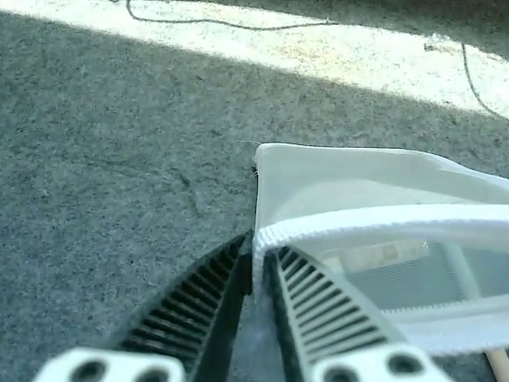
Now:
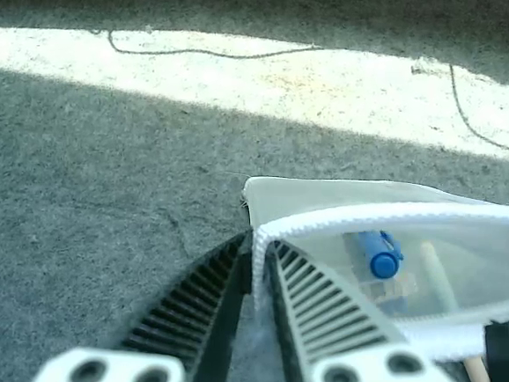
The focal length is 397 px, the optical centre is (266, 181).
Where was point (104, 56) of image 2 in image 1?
[121, 23]
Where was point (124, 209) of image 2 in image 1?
[136, 167]
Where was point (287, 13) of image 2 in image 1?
out of view
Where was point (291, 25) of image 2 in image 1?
[307, 0]
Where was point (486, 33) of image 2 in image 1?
[497, 16]
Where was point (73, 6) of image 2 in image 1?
out of view
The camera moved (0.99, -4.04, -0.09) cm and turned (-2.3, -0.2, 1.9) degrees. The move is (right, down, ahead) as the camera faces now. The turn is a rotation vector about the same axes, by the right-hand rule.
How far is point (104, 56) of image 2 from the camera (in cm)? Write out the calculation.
Same point in image 1: (121, 23)
Lens distortion: small
Corrected for the turn = (121, 23) rotated by (2.3, 0.2, -1.9) degrees = (115, 9)
Shift in y = 9 - 56 = -47 px
Pixels from centre = 9 - 181 = -172 px
Depth = (focal length * move down - pixels from centre * move ahead) / shift = (397 * (-4.04) - (-172) * (-0.09)) / (-47) = (-1603.88 - 15.48) / (-47) = -1619.36 / (-47) = 34.5 cm
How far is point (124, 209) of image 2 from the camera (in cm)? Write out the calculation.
Same point in image 1: (136, 167)
Lens distortion: small
Corrected for the turn = (136, 167) rotated by (2.3, 0.2, -1.9) degrees = (137, 155)
Shift in y = 155 - 209 = -54 px
Pixels from centre = 155 - 181 = -26 px
Depth = (focal length * move down - pixels from centre * move ahead) / shift = (397 * (-4.04) - (-26) * (-0.09)) / (-54) = (-1603.88 - 2.34) / (-54) = -1606.22 / (-54) = 29.7 cm
